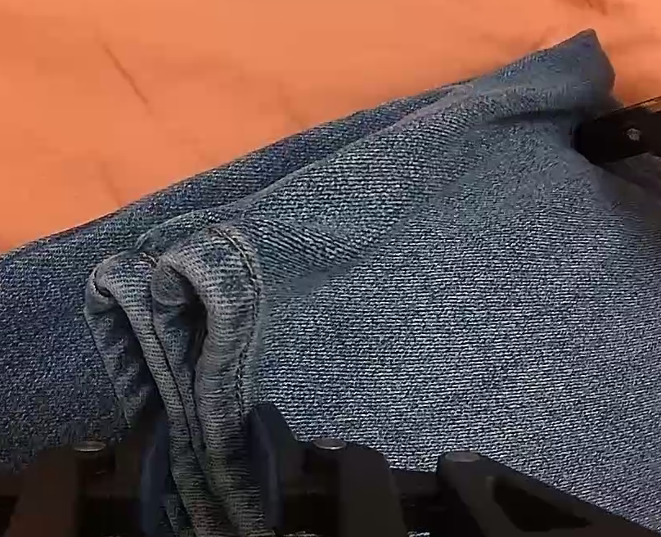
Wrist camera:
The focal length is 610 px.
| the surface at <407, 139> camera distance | 180 millimeters. |
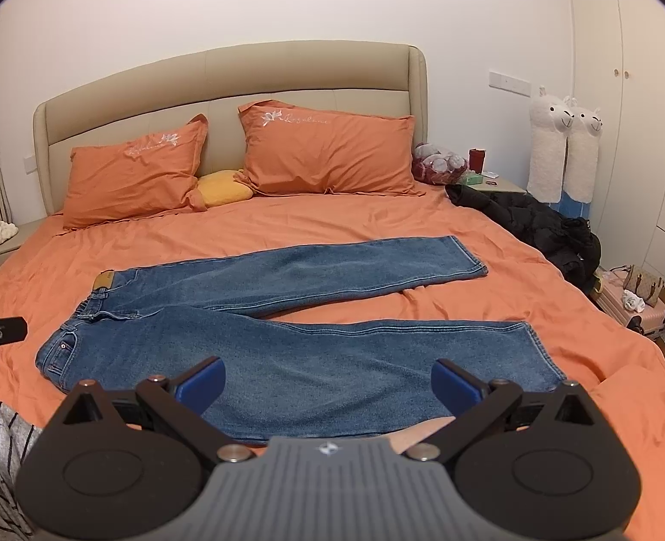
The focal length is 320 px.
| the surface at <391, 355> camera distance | 429 millimeters. |
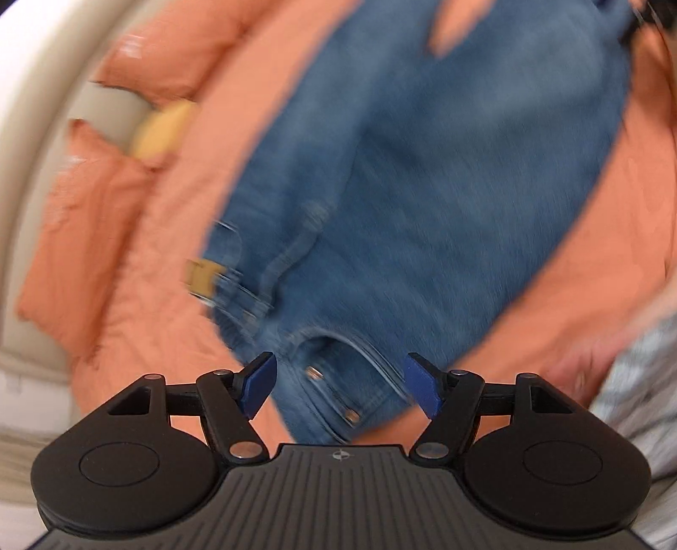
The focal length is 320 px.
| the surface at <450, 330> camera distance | 238 millimeters. |
